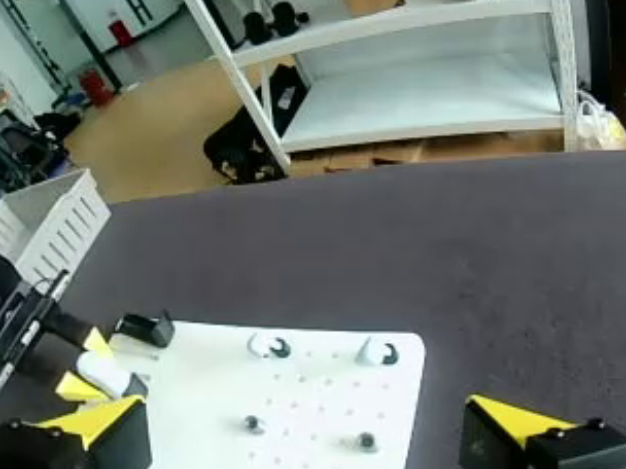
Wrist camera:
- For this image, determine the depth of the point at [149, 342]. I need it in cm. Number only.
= 35.6
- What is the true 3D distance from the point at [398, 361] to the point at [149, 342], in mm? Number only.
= 217
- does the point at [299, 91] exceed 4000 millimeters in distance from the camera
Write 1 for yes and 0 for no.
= 0
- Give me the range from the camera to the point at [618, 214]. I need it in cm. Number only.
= 27.9
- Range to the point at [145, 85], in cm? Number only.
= 389.9
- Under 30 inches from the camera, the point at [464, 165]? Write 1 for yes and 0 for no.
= 1
